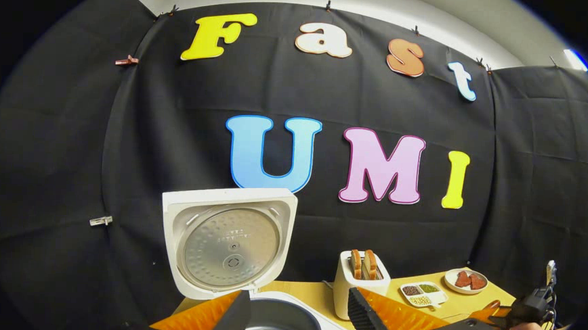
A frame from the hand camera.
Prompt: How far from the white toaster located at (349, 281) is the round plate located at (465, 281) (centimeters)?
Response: They're about 59.7cm apart.

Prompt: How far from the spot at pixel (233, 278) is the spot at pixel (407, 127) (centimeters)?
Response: They're about 85.1cm apart.

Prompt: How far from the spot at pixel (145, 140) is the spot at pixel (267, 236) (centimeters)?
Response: They're about 65.0cm apart.

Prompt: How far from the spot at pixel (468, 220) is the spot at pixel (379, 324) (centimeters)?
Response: They're about 117.6cm apart.

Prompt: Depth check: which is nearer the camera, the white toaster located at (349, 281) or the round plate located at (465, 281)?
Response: Closer: the white toaster

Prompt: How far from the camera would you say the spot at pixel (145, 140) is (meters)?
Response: Looks like 0.684m.

